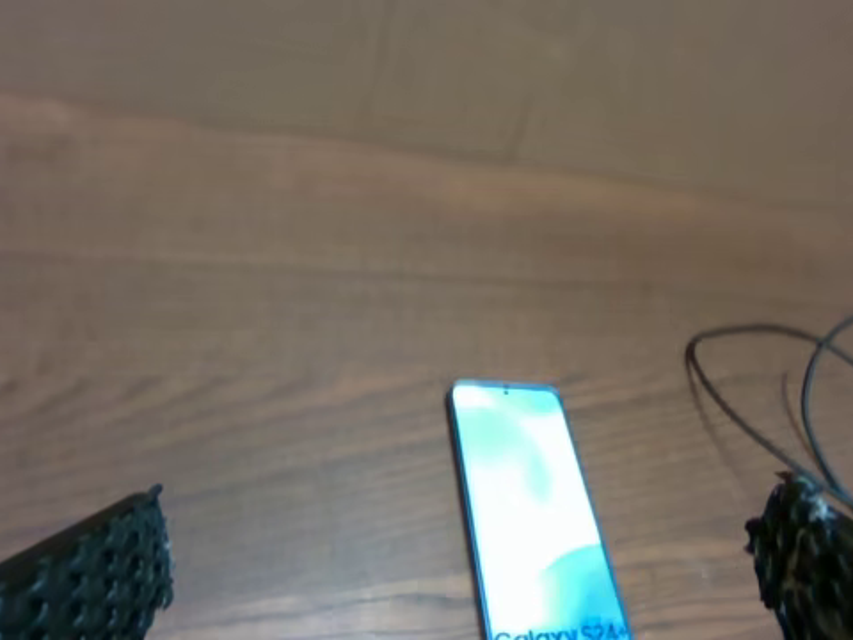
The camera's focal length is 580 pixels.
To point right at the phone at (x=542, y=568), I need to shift 4.9 cm to the right and 16.9 cm down.
